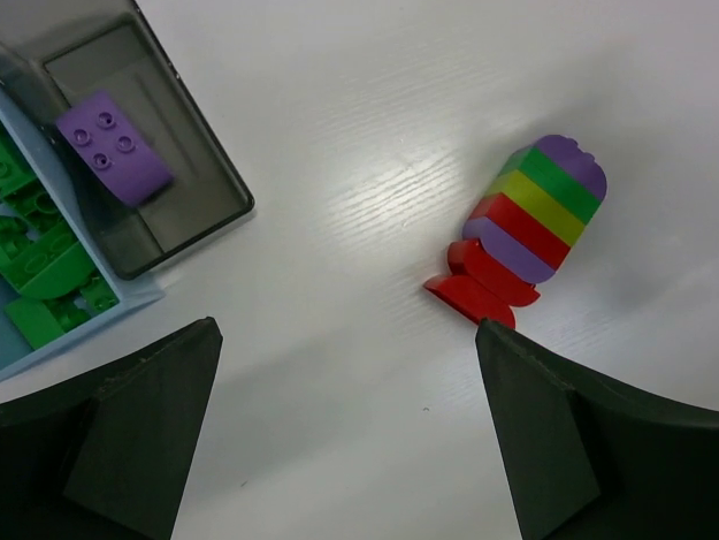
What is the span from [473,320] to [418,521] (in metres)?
0.152

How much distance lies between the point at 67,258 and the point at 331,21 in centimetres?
22.3

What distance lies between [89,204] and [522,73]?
0.300 m

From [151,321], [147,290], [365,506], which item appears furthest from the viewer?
[365,506]

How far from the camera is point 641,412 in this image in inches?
2.69

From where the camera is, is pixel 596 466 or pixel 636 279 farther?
pixel 636 279

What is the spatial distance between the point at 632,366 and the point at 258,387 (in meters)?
0.283

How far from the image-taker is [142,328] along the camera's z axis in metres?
0.294

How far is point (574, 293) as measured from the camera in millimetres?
335

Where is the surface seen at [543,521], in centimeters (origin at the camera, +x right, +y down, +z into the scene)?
(3.9, 5.3, 9.4)

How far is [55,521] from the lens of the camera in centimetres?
7.3

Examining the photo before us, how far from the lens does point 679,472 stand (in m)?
0.053

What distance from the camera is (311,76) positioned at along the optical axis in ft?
1.002

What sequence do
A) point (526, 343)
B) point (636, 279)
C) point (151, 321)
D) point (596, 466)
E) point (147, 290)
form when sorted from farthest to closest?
point (636, 279)
point (151, 321)
point (147, 290)
point (526, 343)
point (596, 466)

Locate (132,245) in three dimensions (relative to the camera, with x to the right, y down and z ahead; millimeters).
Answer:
(-139, -15, 277)

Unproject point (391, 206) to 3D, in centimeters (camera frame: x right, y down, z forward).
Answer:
(2.3, -4.4, 31.5)

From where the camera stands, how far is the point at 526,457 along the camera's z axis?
104 mm

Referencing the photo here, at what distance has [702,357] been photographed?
1.156ft

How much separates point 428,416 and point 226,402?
0.464 feet

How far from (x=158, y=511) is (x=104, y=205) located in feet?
0.718

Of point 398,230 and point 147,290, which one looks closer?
point 147,290

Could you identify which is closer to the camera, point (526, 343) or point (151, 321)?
point (526, 343)

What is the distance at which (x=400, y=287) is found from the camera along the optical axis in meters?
0.317
